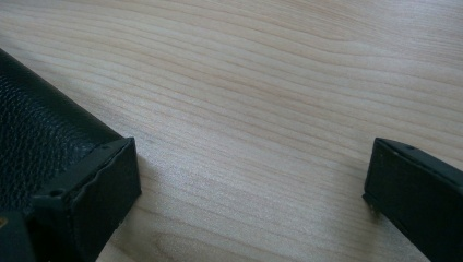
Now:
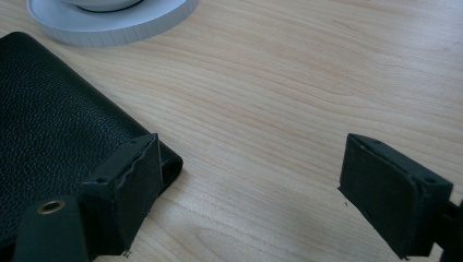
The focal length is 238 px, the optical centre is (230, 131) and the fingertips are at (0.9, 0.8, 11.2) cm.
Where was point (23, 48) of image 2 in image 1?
out of view
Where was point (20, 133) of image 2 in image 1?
out of view
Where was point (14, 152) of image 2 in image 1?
out of view
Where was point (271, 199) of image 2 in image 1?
[255, 185]
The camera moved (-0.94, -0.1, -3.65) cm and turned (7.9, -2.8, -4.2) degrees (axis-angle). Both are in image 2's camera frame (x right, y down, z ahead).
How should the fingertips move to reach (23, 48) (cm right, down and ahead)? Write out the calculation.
In image 1: out of view, so can't triangulate
Estimated depth ≈ 17.2 cm
Right of the camera ≈ -15.1 cm
Down from the camera ≈ -6.1 cm
Offset = (right, down, depth) - fingertips = (-15.1, -6.1, 17.2) - (0.9, 0.8, 11.2) = (-16.0, -6.9, 6.0) cm
Would the fingertips close on that exact spot? no
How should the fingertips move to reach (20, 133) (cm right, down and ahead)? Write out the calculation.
In image 1: out of view, so can't triangulate
Estimated depth ≈ 13.3 cm
Right of the camera ≈ -11.9 cm
Down from the camera ≈ 0.1 cm
Offset = (right, down, depth) - fingertips = (-11.9, 0.1, 13.3) - (0.9, 0.8, 11.2) = (-12.8, -0.7, 2.1) cm
Would the fingertips close on that exact spot? no
